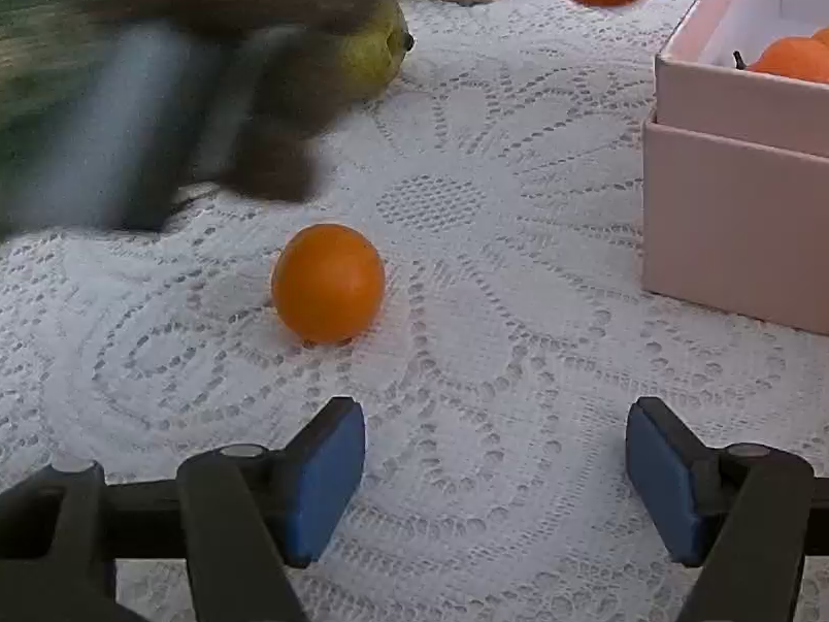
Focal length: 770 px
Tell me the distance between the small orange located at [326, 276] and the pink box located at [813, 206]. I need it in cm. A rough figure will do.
11 cm.
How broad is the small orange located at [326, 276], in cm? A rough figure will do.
3 cm.
